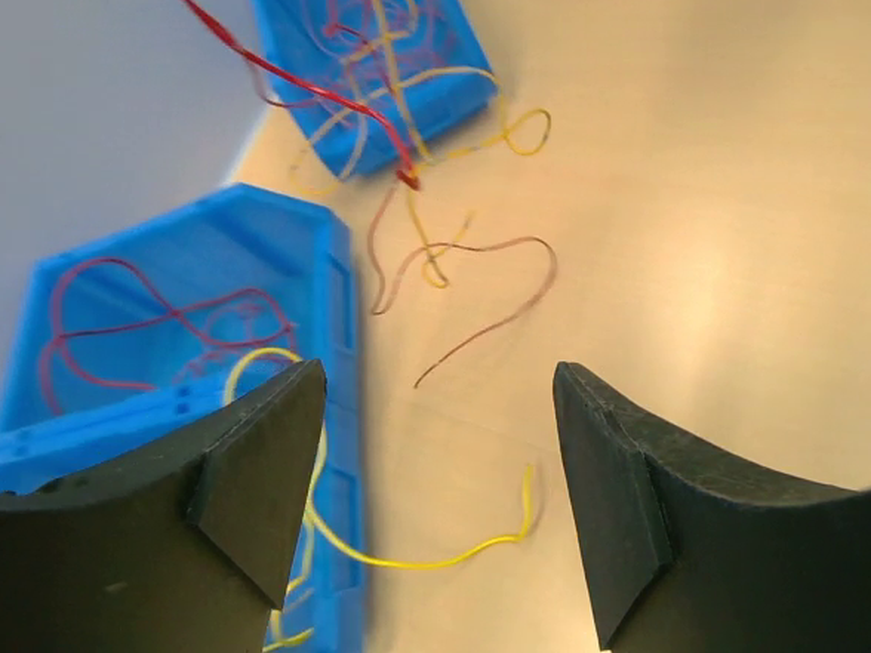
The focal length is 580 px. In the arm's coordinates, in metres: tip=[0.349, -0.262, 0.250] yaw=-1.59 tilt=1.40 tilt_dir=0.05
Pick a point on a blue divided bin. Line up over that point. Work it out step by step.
Blue divided bin: at (240, 237)
Going straight down, the gripper lands at: (609, 509)
Error right in the picture ≈ -0.230 m
Error up in the picture ≈ 0.197 m
Picture right, in the arm's axes = (cos(yaw), sin(yaw)) = (cos(-1.59), sin(-1.59)) = (-0.019, -1.000)
Picture up, in the arm's axes = (-sin(yaw), cos(yaw)) = (1.000, -0.019)
Move = error right × picture right + error up × picture up = -0.230 × (-0.019, -1.000) + 0.197 × (1.000, -0.019) = (0.201, 0.226) m
Goal = tip + move = (0.349, -0.262) + (0.201, 0.226) = (0.550, -0.036) m
Distance to move = √(0.201² + 0.226²) = 0.302 m
Lined up before the move (within 0.02 m)? 0.302 ≥ 0.02, so no
